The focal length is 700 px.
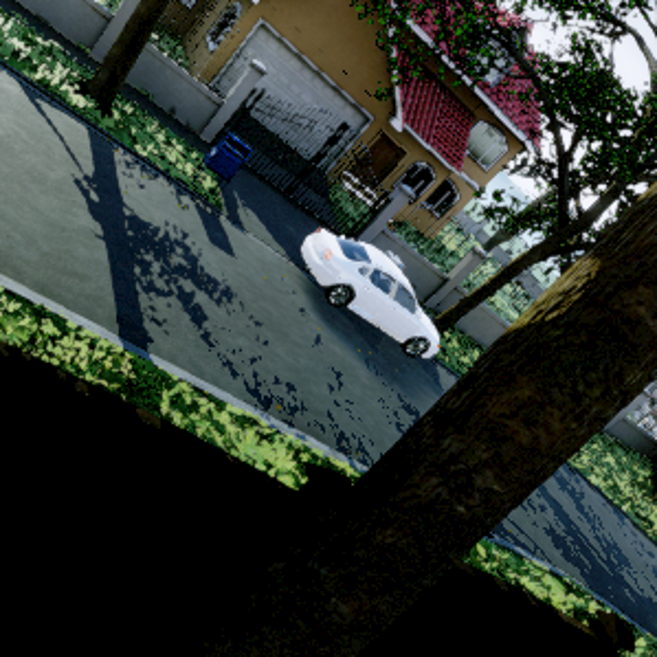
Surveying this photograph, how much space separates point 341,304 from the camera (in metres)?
16.8

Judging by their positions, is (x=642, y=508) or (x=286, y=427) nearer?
(x=286, y=427)

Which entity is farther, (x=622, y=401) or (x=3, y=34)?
(x=3, y=34)

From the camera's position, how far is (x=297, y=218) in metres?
20.0

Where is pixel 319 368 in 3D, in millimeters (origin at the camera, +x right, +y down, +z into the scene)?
(-222, 745, 13288)

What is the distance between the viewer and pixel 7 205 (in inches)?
371

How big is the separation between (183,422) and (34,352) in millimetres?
2049

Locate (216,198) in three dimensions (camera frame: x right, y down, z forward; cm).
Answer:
(-269, -304, 1632)

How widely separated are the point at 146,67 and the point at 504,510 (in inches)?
688

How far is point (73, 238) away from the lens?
10.1m

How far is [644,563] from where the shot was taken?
19.9 m

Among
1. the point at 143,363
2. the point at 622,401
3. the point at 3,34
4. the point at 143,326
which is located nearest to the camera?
the point at 622,401

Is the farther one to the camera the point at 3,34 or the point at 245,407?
the point at 3,34

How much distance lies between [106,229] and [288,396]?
3985 mm

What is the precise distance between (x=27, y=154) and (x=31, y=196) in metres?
1.29

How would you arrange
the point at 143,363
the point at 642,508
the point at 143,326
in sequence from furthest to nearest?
the point at 642,508 → the point at 143,326 → the point at 143,363

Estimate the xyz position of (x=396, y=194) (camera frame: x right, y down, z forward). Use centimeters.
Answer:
(197, -406, 2155)

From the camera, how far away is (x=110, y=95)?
14891 mm

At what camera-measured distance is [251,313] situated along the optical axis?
42.1ft

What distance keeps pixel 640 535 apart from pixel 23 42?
21.4 m

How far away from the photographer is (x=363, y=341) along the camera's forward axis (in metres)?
16.4

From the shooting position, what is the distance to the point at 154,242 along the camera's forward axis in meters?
12.0

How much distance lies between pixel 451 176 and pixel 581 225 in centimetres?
1363
